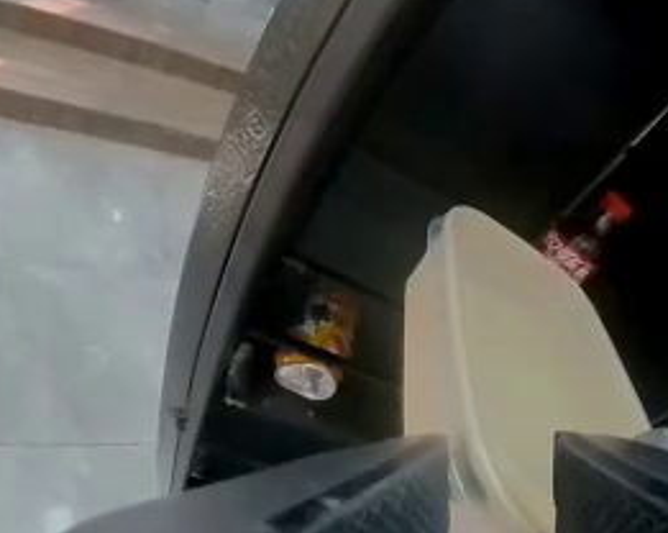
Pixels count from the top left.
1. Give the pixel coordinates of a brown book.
This image doesn't seem to have a brown book in it.
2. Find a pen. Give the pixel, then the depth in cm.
I don't see any pen in this image.
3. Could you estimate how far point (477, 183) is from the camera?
47.4cm
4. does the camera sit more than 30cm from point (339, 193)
yes
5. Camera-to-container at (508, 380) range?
14.0cm
